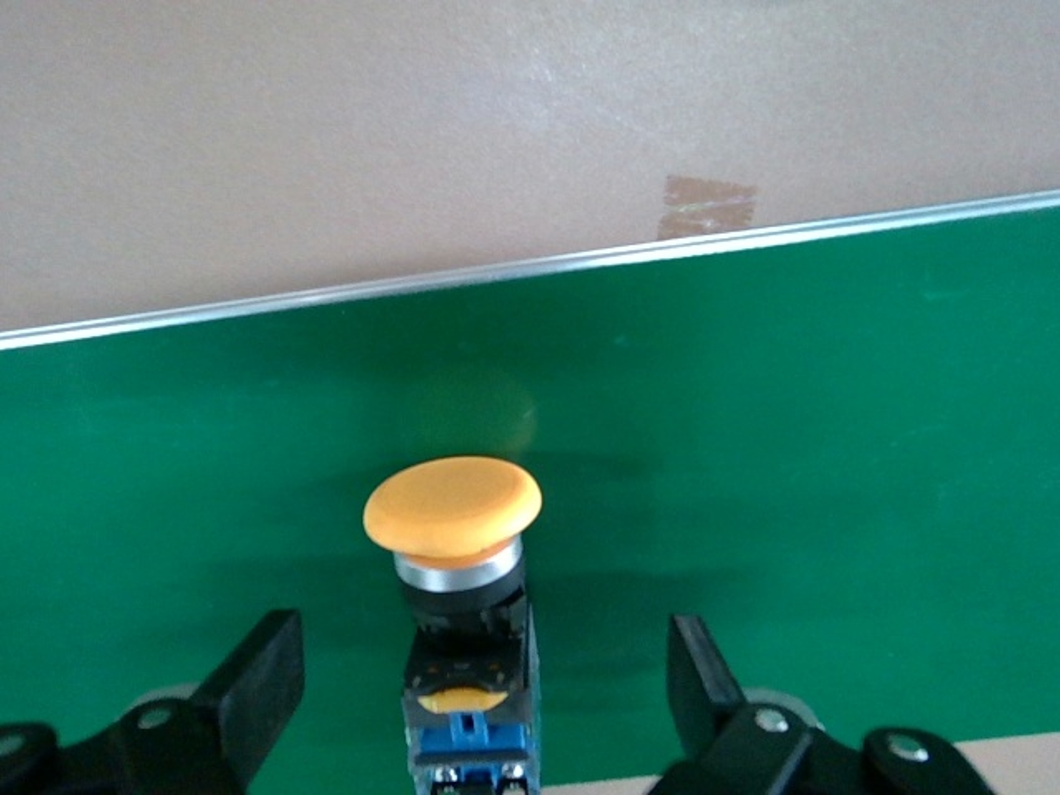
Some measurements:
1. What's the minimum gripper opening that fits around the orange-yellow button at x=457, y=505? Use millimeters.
38 millimeters
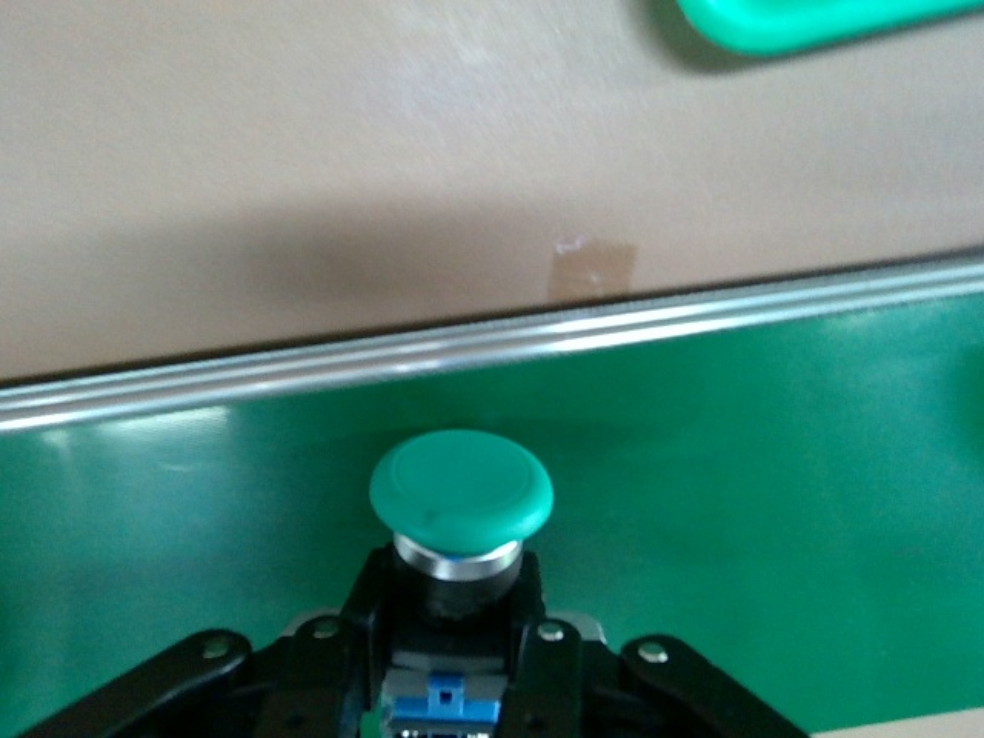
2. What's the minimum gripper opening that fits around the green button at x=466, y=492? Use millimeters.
40 millimeters
